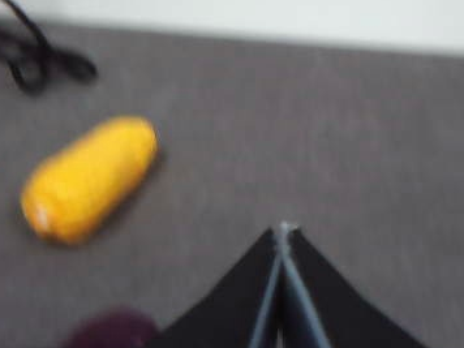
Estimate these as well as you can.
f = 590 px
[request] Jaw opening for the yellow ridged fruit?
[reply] approximately 48mm
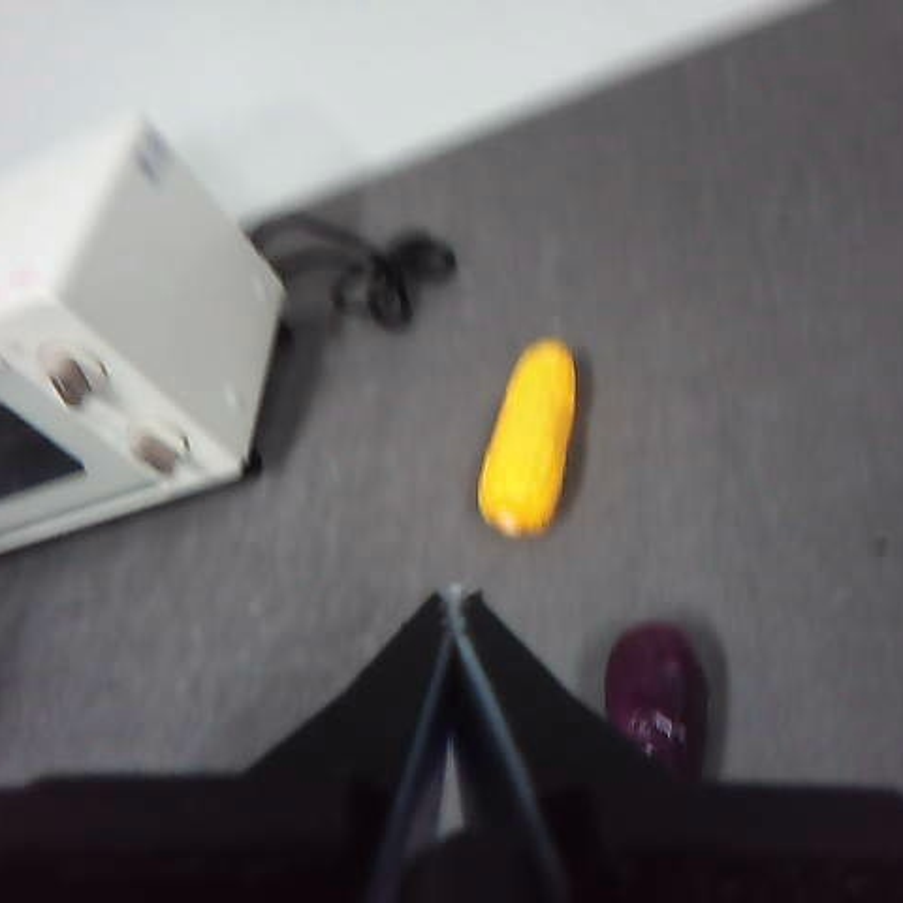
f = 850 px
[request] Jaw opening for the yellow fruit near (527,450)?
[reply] approximately 42mm
